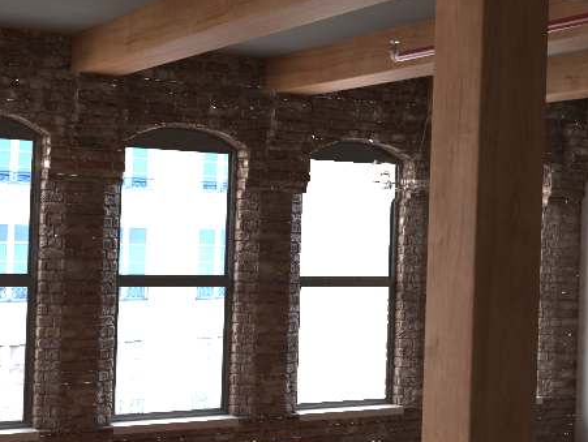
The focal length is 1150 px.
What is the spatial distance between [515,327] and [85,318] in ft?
15.7

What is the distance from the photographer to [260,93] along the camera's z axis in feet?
28.7

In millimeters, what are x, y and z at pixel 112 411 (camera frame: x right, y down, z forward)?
(-1287, 1363, 8467)

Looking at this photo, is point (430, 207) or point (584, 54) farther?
point (584, 54)

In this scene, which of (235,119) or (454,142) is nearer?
(454,142)

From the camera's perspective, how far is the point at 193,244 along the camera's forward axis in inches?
346

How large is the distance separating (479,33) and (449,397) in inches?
49.5

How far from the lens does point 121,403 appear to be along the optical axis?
27.9 feet

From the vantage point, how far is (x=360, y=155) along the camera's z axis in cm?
938

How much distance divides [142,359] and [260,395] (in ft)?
3.06

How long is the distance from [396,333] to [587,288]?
6.29 feet

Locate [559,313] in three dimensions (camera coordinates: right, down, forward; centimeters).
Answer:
(238, 83, 1016)

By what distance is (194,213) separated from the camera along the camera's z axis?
8781 millimetres

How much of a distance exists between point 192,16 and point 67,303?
275 centimetres

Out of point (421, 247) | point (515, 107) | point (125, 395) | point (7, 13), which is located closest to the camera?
point (515, 107)

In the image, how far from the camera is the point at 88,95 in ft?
26.2

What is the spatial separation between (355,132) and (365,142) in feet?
0.84

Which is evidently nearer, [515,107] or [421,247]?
[515,107]

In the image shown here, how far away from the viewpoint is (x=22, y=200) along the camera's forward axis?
26.9ft

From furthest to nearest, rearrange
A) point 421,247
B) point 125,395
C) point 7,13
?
point 421,247 > point 125,395 > point 7,13

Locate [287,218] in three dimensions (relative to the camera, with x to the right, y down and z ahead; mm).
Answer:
(-45, -20, 8906)

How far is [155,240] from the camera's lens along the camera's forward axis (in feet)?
28.4

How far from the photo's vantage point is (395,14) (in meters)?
6.73
